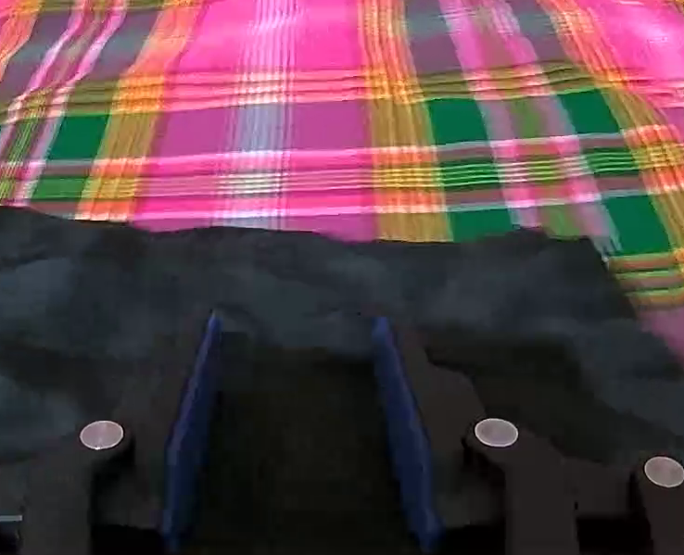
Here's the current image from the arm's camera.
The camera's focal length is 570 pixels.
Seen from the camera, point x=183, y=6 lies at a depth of 349 millimetres.
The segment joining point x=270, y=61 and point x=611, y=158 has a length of 195 millimetres.
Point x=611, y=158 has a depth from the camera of 258 millimetres.
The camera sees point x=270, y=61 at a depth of 308 millimetres.
